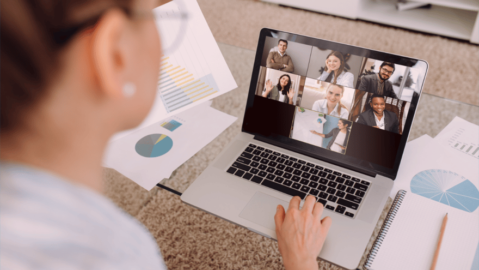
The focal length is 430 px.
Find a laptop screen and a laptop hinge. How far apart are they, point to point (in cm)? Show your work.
Laptop screen: at (334, 100), depth ≈ 86.4 cm
Laptop hinge: at (314, 155), depth ≈ 90.0 cm
Gap across the image ≈ 11.6 cm
Depth gap = 90.0 − 86.4 = 3.6 cm
Total distance = √(gap across the image² + depth gap²) = √(11.6² + 3.6²) = 12.1 cm
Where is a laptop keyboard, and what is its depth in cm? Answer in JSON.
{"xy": [300, 178], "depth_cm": 85.6}
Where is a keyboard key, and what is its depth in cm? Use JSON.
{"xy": [283, 189], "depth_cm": 83.9}
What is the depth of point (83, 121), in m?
0.506
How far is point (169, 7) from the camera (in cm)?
100.8
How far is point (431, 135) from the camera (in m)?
0.947
